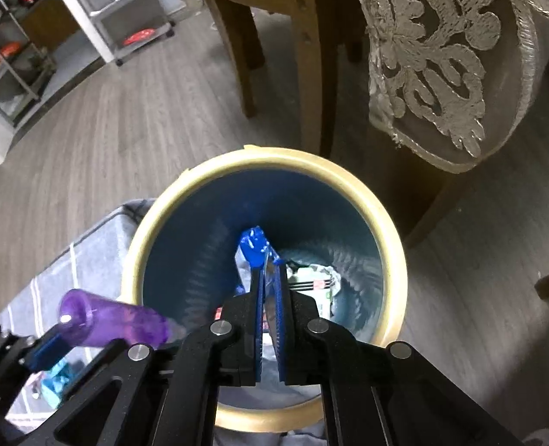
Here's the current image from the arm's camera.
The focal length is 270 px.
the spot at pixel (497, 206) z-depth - 43cm
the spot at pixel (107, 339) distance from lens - 11cm
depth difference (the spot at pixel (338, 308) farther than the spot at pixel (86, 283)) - 11cm
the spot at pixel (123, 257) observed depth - 28cm
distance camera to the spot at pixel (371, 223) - 22cm
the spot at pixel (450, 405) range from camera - 5cm
